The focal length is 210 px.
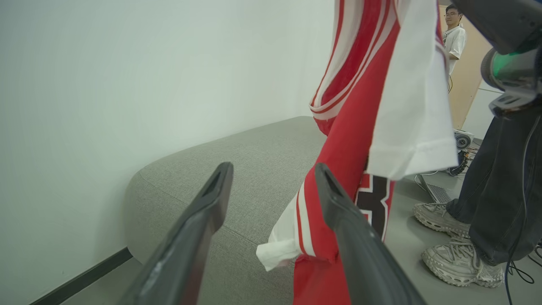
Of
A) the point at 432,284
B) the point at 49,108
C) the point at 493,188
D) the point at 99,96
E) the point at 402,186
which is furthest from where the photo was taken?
the point at 402,186

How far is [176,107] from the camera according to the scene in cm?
56.5

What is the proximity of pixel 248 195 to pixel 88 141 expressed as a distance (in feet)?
1.164

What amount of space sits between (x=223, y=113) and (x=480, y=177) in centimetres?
94.9

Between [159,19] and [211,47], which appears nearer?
[159,19]

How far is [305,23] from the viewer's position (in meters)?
0.954

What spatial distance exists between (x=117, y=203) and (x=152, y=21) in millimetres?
447

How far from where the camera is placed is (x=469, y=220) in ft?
2.700

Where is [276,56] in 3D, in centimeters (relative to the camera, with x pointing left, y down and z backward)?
(-1.7, -44.4, -86.3)

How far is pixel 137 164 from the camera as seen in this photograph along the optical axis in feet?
1.743

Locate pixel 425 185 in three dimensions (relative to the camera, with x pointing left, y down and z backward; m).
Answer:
(-0.935, 0.143, -1.235)

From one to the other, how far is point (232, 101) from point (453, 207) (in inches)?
41.29

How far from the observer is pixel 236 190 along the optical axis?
1.406ft

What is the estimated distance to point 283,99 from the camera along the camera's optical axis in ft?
3.401

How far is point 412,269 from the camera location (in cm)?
72.4

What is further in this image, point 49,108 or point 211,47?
point 211,47

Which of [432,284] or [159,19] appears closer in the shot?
[159,19]

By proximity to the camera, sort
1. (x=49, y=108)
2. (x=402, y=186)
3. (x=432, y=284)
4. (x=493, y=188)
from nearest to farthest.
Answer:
(x=49, y=108) < (x=493, y=188) < (x=432, y=284) < (x=402, y=186)

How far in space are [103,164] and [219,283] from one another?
37.4 centimetres

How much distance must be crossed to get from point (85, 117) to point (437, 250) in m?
1.109

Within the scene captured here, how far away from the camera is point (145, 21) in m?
0.425

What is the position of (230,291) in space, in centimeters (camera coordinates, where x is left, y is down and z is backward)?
(7.4, 23.2, -36.2)

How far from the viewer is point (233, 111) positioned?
30.38 inches
